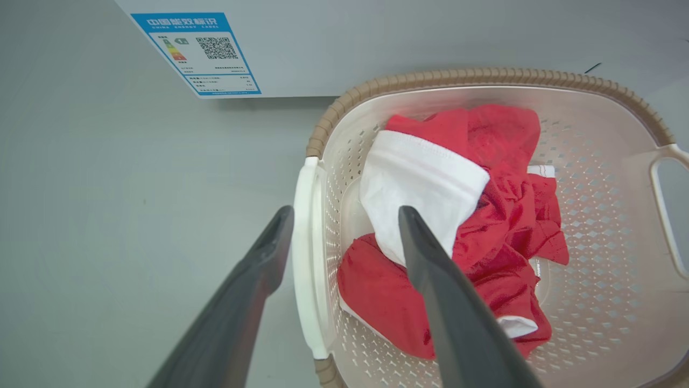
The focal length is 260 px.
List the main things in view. Basket, red and white fabric, sticker, white surface, floor, gripper fingers
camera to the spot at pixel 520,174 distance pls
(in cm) Along the camera's viewing axis, the spot at pixel 520,174 is 21.9 cm out.
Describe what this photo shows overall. The photo looks down at a pale plastic basket with a tan rim, holding red and white fabric, on a plain grey-green floor. A white surface with a printed sticker runs along the top of the view. Two dark gripper fingers reach in from the bottom edge.
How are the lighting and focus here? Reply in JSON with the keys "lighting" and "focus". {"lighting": "even and fairly soft", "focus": "basket and cloth mostly clear, gripper fingers blurry"}
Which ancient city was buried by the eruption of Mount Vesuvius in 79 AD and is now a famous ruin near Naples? The city was Pompeii.
